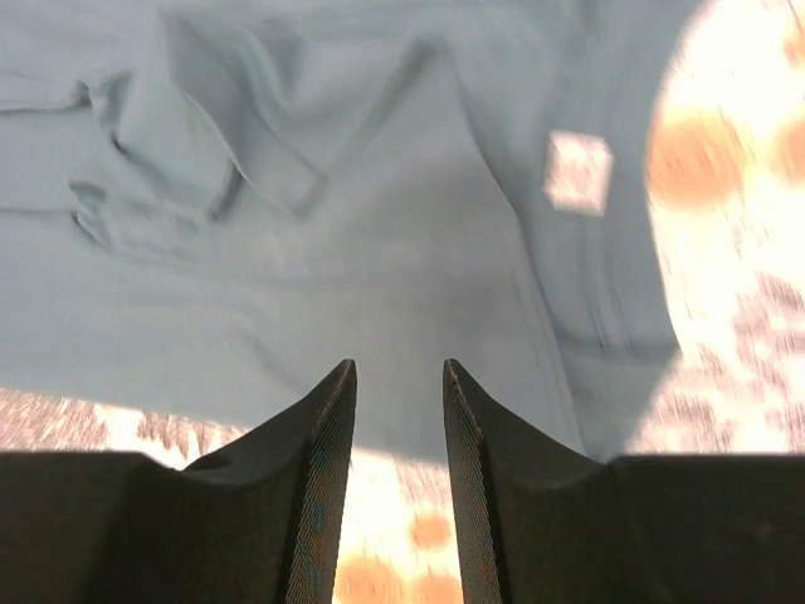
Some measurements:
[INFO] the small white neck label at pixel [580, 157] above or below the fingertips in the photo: above
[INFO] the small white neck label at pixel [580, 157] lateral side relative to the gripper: right
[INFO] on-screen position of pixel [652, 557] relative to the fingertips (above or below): below
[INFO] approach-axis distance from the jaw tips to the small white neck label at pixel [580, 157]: 4 inches
